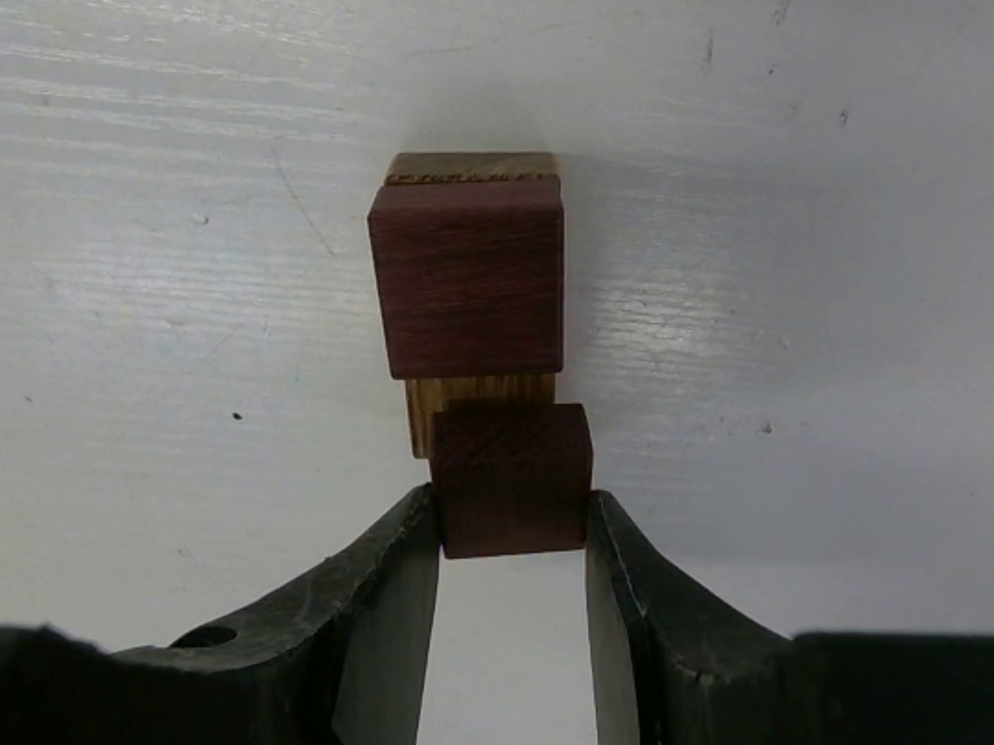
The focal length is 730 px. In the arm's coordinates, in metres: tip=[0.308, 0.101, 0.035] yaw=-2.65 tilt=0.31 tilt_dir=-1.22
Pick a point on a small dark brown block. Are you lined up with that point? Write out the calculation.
Small dark brown block: at (511, 474)
Going straight down, the gripper lands at: (511, 506)
Offset right in the image: about 0.000 m
Offset up in the image: about 0.015 m
Image right, in the arm's axes = (cos(yaw), sin(yaw)) = (cos(-2.65), sin(-2.65)) = (-0.882, -0.472)
Image up, in the arm's axes = (-sin(yaw), cos(yaw)) = (0.472, -0.882)
Move = offset right * image right + offset up * image up = 0.000 * (-0.882, -0.472) + 0.015 * (0.472, -0.882) = (0.007, -0.013) m
Target = tip + move = (0.308, 0.101) + (0.007, -0.013) = (0.315, 0.088) m
Length of the move = sqrt(0.007^2 + (-0.013)^2) = 0.015 m
Lined up (within 0.02 m)? 0.015 < 0.02, so yes
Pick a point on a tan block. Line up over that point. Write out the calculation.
Tan block: at (425, 412)
Going straight down, the gripper lands at: (511, 506)
Offset right in the image: about -0.017 m
Offset up in the image: about 0.018 m
Image right, in the arm's axes = (cos(yaw), sin(yaw)) = (cos(-2.65), sin(-2.65)) = (-0.882, -0.472)
Image up, in the arm's axes = (-sin(yaw), cos(yaw)) = (0.472, -0.882)
Move = offset right * image right + offset up * image up = -0.017 * (-0.882, -0.472) + 0.018 * (0.472, -0.882) = (0.023, -0.008) m
Target = tip + move = (0.308, 0.101) + (0.023, -0.008) = (0.331, 0.093) m
Length of the move = sqrt(0.023^2 + (-0.008)^2) = 0.024 m
Lined up already (within 0.02 m)? 0.024 >= 0.02, so no
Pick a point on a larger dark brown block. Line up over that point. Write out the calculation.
Larger dark brown block: at (469, 275)
Going straight down, the gripper lands at: (511, 506)
Offset right in the image: about -0.006 m
Offset up in the image: about 0.053 m
Image right, in the arm's axes = (cos(yaw), sin(yaw)) = (cos(-2.65), sin(-2.65)) = (-0.882, -0.472)
Image up, in the arm's axes = (-sin(yaw), cos(yaw)) = (0.472, -0.882)
Move = offset right * image right + offset up * image up = -0.006 * (-0.882, -0.472) + 0.053 * (0.472, -0.882) = (0.030, -0.044) m
Target = tip + move = (0.308, 0.101) + (0.030, -0.044) = (0.338, 0.057) m
Length of the move = sqrt(0.030^2 + (-0.044)^2) = 0.053 m
Lined up already (within 0.02 m)? 0.053 >= 0.02, so no
